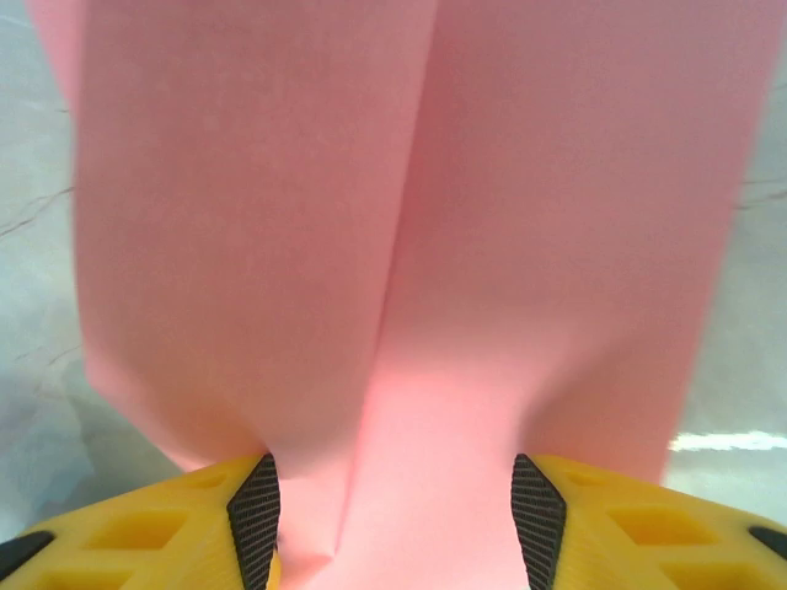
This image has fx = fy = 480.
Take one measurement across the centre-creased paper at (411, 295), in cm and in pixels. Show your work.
Real span ≈ 11.8 cm
Edge pixels: (79, 295), (708, 295)
Span in the image = 708 - 79 = 629 px
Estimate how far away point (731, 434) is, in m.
0.087
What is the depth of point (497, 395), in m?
0.091
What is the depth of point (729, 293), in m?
0.074
